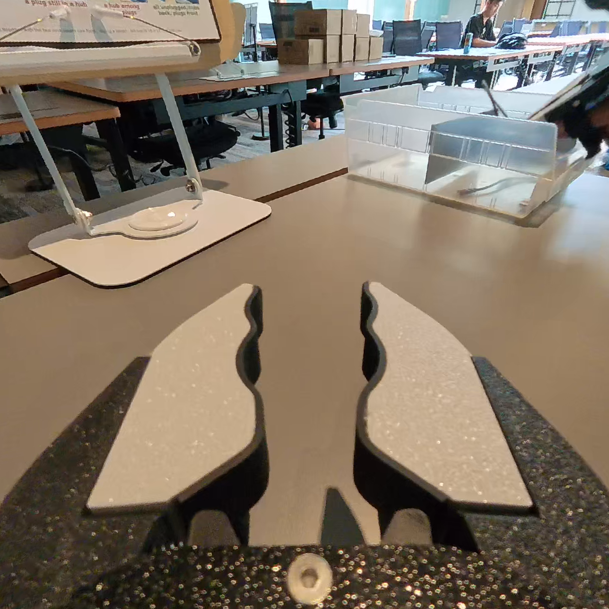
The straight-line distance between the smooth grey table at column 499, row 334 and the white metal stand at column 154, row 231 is 344mm.
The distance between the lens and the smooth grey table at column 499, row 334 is 275mm.
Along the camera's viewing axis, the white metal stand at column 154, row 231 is 411mm out.
